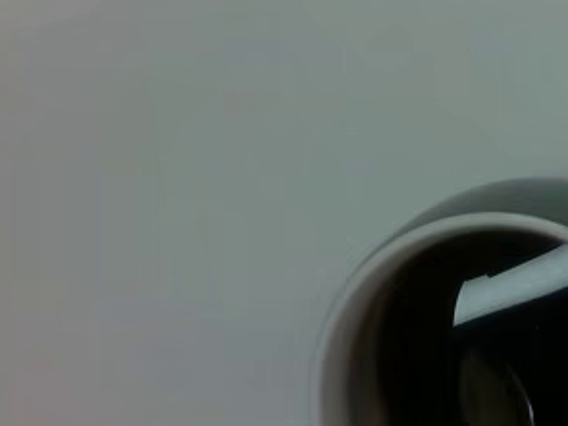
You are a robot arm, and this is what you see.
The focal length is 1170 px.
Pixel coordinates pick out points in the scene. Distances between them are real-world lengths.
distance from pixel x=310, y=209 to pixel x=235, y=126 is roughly 34 mm
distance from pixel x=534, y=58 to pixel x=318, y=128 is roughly 65 mm
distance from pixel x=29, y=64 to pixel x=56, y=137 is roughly 25 mm
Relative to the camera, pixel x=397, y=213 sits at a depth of 332 mm.
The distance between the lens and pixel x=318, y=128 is 339 mm.
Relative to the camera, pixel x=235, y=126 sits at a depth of 348 mm.
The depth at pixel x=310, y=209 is 341 mm.
